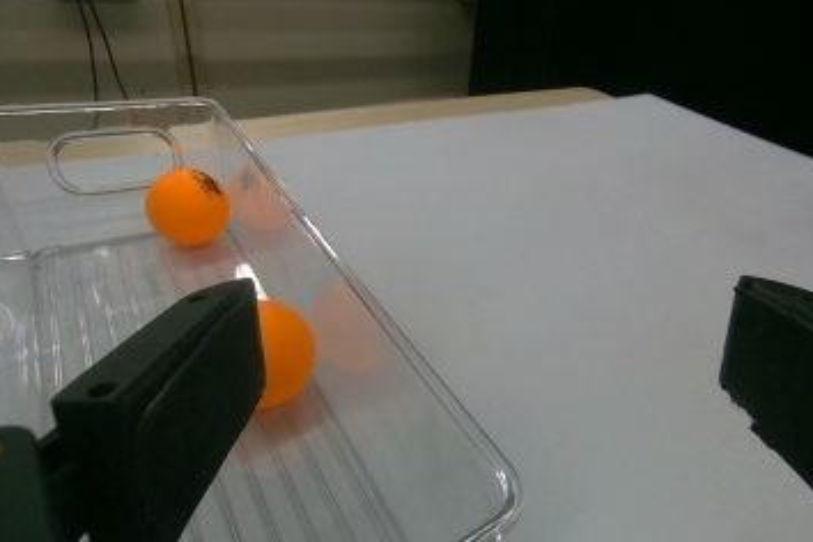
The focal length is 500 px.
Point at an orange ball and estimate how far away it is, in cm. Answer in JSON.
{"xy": [189, 205], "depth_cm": 24.5}
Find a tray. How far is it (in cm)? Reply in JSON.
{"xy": [368, 462], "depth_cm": 17.9}
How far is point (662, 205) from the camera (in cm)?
39.3
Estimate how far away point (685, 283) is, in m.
0.305
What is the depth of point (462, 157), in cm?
41.4
